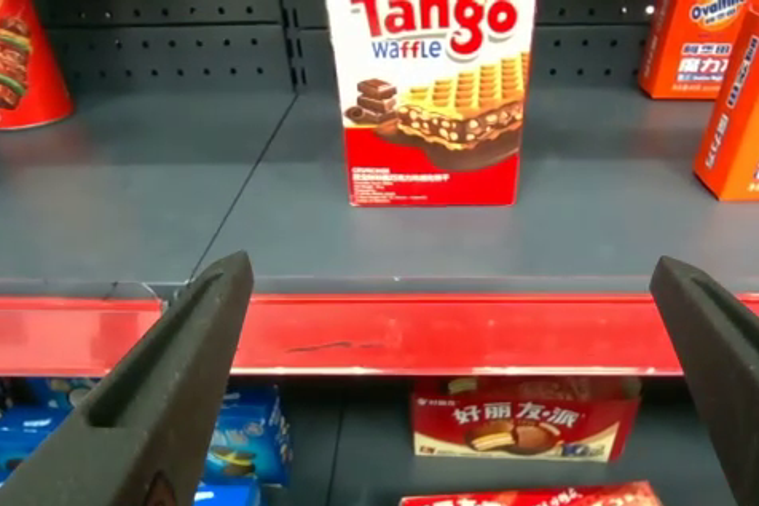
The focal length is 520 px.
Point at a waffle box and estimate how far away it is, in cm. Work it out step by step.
Position in the image: (432, 55)
Edges: (340, 102), (523, 102)
Apparent size = 523 − 340 = 183 px
Real size ≈ 9.7 cm
Depth = focal length × real size ÷ apparent size = 520 × 9.7 ÷ 183 = 27.6 cm
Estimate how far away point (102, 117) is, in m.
0.437
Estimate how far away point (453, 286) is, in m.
0.257
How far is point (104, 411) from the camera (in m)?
0.076
